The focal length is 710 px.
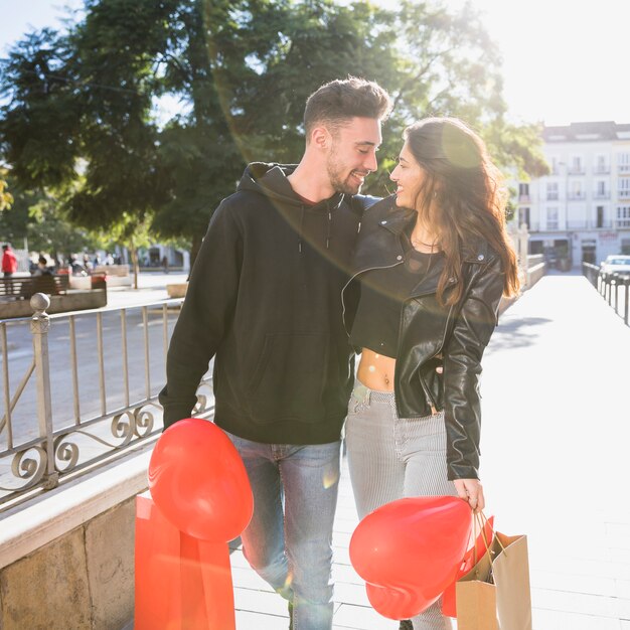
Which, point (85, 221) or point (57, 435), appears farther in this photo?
point (85, 221)

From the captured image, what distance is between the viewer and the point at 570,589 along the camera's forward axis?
329 centimetres

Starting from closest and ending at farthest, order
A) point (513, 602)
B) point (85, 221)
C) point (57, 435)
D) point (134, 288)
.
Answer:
point (513, 602), point (57, 435), point (85, 221), point (134, 288)

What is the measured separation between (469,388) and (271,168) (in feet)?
3.57

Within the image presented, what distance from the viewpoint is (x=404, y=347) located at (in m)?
2.22

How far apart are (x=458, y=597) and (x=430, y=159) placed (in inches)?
51.1

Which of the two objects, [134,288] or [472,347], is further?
[134,288]

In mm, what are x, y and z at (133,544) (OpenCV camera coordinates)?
(-833, 1055, 3250)

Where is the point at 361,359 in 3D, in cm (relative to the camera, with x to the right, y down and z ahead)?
(16, 15, 243)

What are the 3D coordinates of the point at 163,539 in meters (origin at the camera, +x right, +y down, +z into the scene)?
(-0.46, 0.68, 2.15)

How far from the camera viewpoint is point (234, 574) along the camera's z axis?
11.7 ft

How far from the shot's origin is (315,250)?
2412 millimetres

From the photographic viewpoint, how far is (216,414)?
251 centimetres

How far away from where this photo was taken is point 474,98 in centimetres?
2061

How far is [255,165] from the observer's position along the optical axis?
2576mm

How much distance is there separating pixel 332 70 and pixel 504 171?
8236 millimetres

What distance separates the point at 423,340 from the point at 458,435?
305 millimetres

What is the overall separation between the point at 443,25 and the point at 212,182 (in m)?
8.59

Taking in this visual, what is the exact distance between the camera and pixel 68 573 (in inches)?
113

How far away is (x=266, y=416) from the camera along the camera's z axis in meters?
2.37

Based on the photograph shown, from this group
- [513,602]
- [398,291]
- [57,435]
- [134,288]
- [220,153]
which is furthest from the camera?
[134,288]

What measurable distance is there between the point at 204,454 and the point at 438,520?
2.31ft

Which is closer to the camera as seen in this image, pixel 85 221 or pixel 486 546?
pixel 486 546
